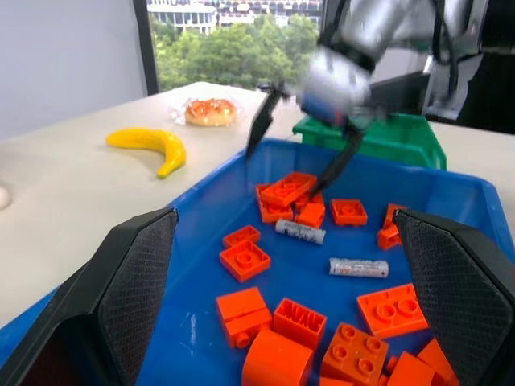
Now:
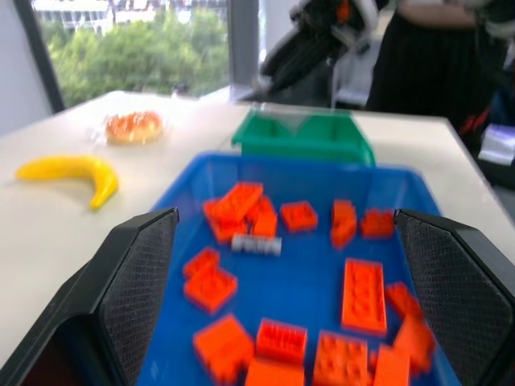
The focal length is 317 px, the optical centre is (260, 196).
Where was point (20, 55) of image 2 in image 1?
[131, 43]
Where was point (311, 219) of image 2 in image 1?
[360, 217]
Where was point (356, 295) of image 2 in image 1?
[388, 299]
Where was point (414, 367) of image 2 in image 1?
[439, 383]
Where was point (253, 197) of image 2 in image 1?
[304, 187]
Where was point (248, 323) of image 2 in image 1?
[271, 299]
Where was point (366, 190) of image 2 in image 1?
[427, 198]
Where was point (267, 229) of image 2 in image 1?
[312, 219]
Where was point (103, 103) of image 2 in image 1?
[190, 91]
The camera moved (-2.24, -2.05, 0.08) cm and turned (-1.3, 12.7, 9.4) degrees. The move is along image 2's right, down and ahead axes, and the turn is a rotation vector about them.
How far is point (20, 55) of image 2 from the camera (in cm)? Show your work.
In image 1: (131, 43)
Lens distortion: too large to triangulate
Depth ~ 73.5 cm
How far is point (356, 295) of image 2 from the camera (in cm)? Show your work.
In image 1: (388, 299)
Lens distortion: small
Without the rotation = (388, 299) rotated by (1.3, -12.7, -9.4) degrees = (325, 270)
Parallax in x = 325 - 356 = -31 px
Pixels from centre = 325 - 260 = 65 px
Depth = (focal length * move right - pixels from centre * move ahead) / parallax = (317 * (-2.24) - 65 * 0.08) / (-31) = (-710.08 - 5.2) / (-31) = -715.28 / (-31) = 23.1 cm
